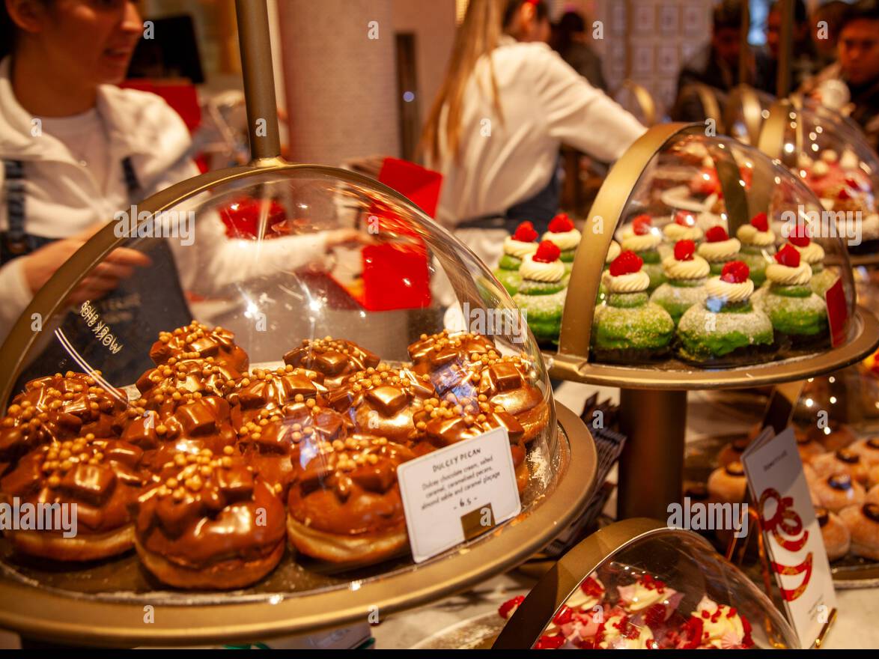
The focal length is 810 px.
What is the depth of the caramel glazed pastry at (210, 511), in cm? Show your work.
Opposite edges: (135, 520), (286, 520)
Real span ≈ 18.4 cm
Span in the image = 286 − 135 = 151 px
Distance from the camera = focal length × real span ÷ span in the image = 810 × 18.4 ÷ 151 = 98.7 cm
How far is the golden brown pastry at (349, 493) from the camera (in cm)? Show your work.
Opposite edges: (350, 435), (349, 567)
Real span ≈ 16.8 cm
Span in the image = √((350 − 349)² + (567 − 435)²) = 132 px
Distance from the camera = focal length × real span ÷ span in the image = 810 × 16.8 ÷ 132 = 103.1 cm
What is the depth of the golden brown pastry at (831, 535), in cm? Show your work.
Opposite edges: (821, 508), (836, 560)
Real span ≈ 13.7 cm
Span in the image = √((836 − 821)² + (560 − 508)²) = 54 px
Distance from the camera = focal length × real span ÷ span in the image = 810 × 13.7 ÷ 54 = 205.5 cm
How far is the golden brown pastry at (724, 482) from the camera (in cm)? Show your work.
Opposite edges: (731, 462), (731, 502)
Real span ≈ 11.2 cm
Span in the image = 502 − 462 = 40 px
Distance from the camera = focal length × real span ÷ span in the image = 810 × 11.2 ÷ 40 = 226.8 cm
